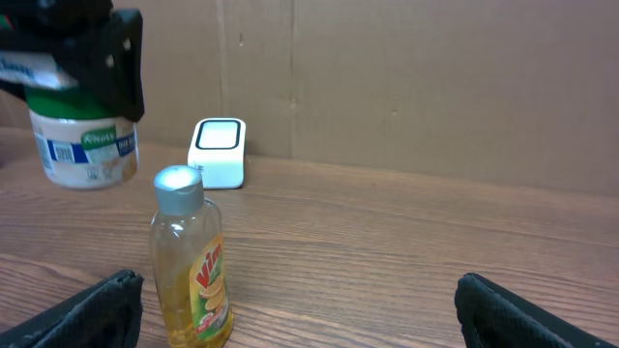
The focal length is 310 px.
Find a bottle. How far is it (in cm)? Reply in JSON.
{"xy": [186, 226], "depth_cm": 21.4}
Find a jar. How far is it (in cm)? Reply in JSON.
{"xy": [84, 136], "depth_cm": 21.7}
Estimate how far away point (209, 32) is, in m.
0.590
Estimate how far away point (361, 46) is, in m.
0.542
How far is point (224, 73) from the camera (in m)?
0.616
